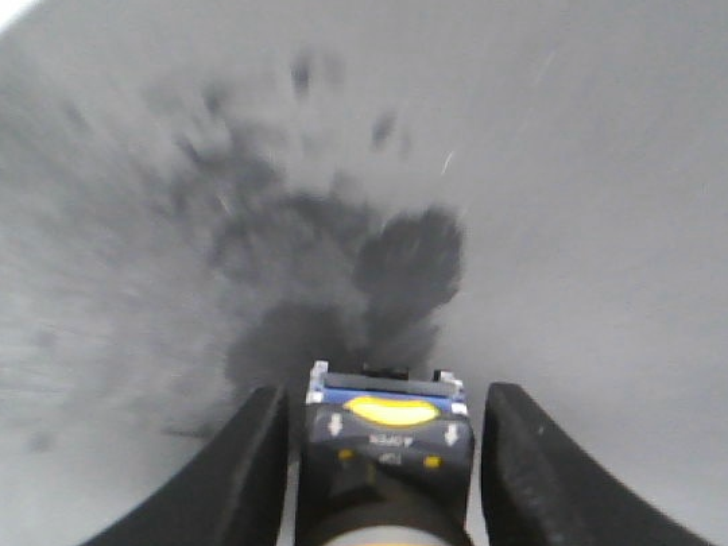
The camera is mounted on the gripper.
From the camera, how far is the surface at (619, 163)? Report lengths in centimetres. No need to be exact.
Close to 29 cm.

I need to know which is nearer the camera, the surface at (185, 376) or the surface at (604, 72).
The surface at (185, 376), by the look of it.

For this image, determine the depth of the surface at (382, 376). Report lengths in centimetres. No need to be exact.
It's about 15 cm away.

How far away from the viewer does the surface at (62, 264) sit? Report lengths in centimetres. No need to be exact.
About 26 cm.

